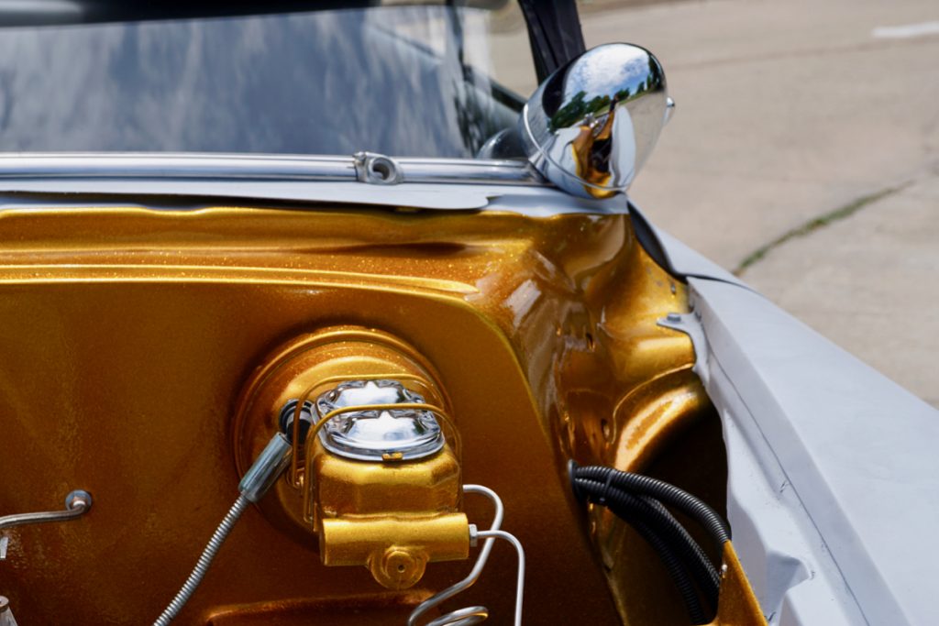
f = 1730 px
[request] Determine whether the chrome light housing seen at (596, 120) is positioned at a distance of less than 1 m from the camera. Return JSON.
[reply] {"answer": false}
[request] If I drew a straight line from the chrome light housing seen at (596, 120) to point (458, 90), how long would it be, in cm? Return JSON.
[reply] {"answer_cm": 21.6}
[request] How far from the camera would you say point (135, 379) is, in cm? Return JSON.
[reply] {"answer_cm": 143.8}
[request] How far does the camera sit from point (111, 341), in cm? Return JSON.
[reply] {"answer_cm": 142.6}
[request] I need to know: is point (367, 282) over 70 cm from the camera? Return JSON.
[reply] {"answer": true}
